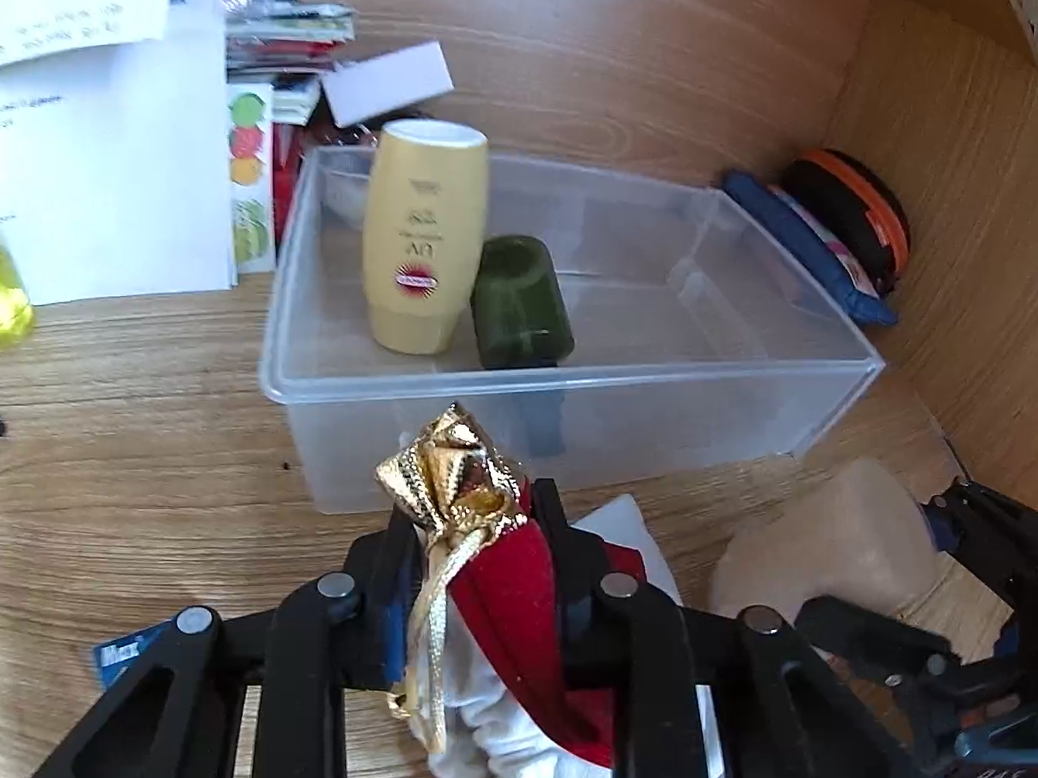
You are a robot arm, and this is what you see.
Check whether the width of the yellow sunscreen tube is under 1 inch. No
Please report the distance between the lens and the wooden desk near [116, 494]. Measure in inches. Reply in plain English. The camera is 5.6 inches from the wooden desk.
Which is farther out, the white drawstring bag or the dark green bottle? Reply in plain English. The dark green bottle is the farther one.
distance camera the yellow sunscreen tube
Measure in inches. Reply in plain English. Roughly 7.1 inches.
